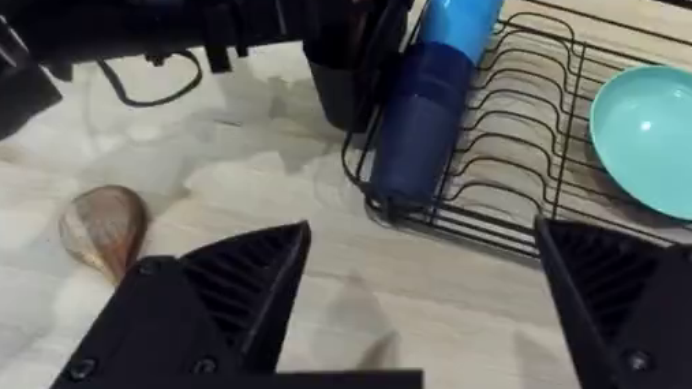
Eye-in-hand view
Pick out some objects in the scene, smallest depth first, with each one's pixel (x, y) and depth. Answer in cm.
- dark blue cup: [418, 134]; 42.0 cm
- wooden spoon: [104, 227]; 43.4 cm
- dark blue cup: [436, 71]; 43.9 cm

